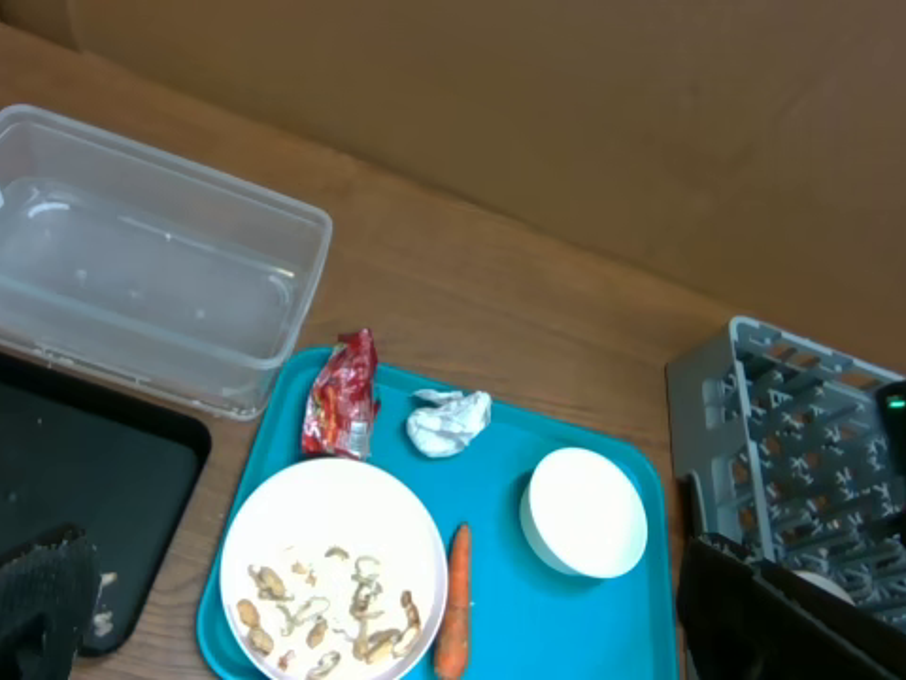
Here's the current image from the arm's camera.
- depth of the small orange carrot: 49 centimeters
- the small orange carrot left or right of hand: right
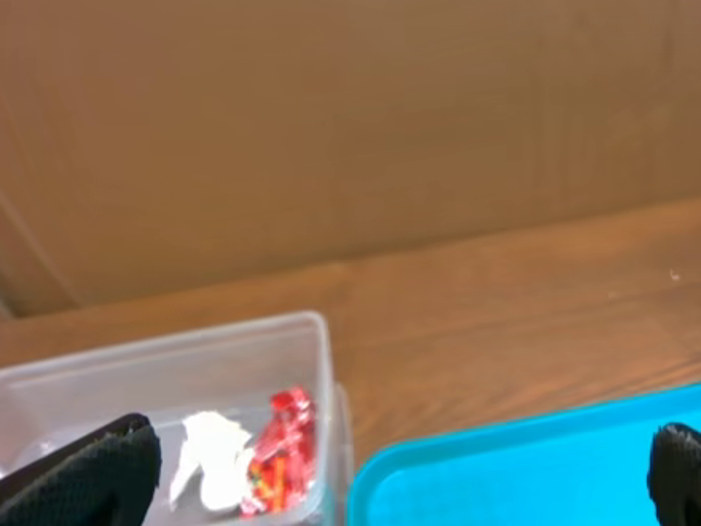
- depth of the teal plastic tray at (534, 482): 40 centimeters
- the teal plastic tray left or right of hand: right
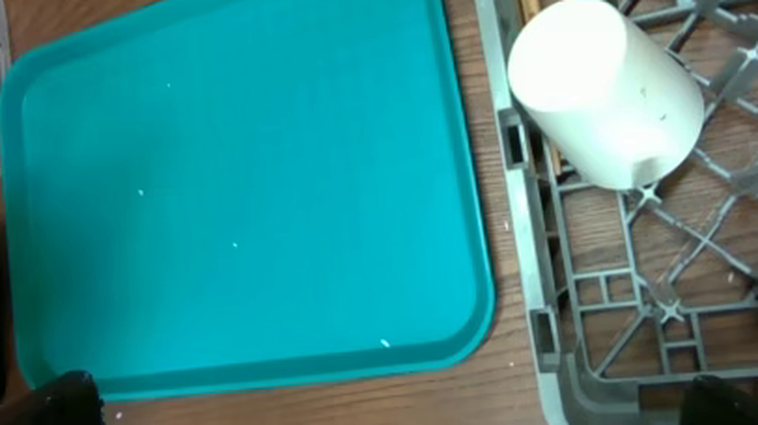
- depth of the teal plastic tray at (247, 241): 45 centimeters
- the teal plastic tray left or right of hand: left
